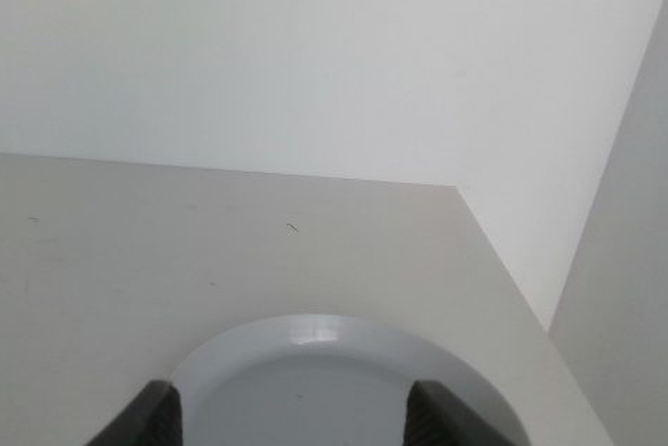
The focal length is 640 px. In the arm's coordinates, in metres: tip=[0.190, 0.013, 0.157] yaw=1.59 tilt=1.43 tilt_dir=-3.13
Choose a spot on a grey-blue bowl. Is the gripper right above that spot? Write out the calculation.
Grey-blue bowl: pixel (328, 373)
Where the gripper would land: below the image
Gap right in the image: about 0.039 m
Gap up in the image: about 0.205 m
Image right, in the arm's axes = (cos(yaw), sin(yaw)) = (cos(1.59), sin(1.59)) = (-0.019, 1.000)
Image up, in the arm's axes = (-sin(yaw), cos(yaw)) = (-1.000, -0.019)
Move = gap right * image right + gap up * image up = 0.039 * (-0.019, 1.000) + 0.205 * (-1.000, -0.019) = (-0.206, 0.035) m
New position = tip + move = (0.190, 0.013) + (-0.206, 0.035) = (-0.016, 0.048) m
Distance to move = sqrt((-0.206)^2 + 0.035^2) = 0.209 m
Lined up (within 0.02 m)? 0.209 >= 0.02, so no
